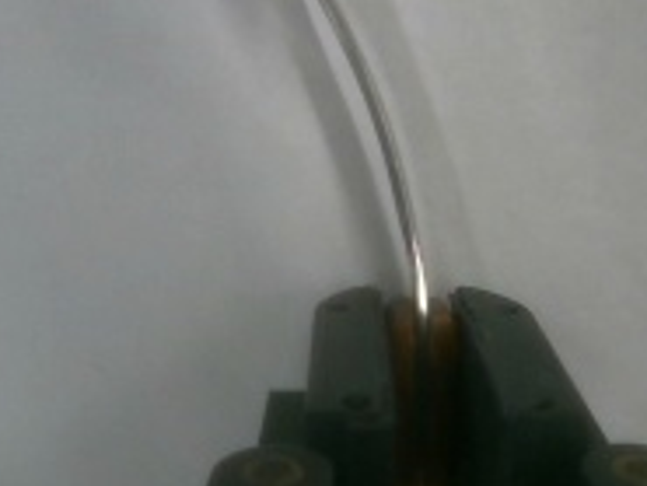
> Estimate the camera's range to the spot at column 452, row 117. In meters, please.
0.110 m
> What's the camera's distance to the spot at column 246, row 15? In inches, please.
4.3 in
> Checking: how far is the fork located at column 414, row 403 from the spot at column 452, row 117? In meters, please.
0.043 m
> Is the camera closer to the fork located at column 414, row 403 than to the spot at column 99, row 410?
yes
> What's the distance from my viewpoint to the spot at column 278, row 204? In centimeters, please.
11.1 cm
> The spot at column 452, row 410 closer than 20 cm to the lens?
yes
